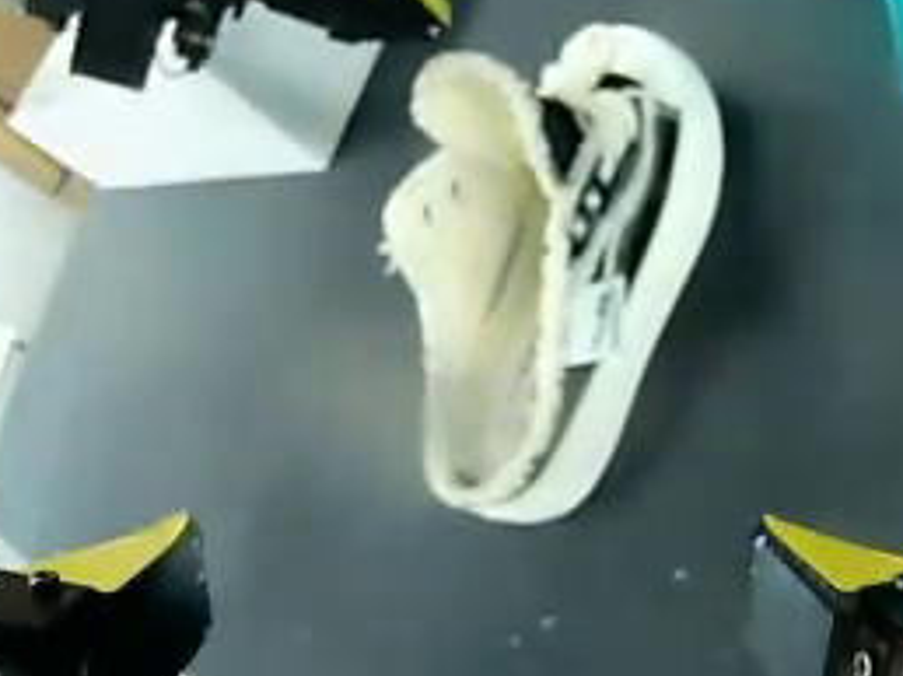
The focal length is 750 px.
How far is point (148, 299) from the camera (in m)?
0.60
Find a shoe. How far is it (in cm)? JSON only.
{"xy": [568, 229], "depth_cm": 29.0}
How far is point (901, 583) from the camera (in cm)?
7.9
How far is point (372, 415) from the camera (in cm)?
41.6
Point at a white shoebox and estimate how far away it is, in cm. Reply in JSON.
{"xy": [264, 110], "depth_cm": 48.8}
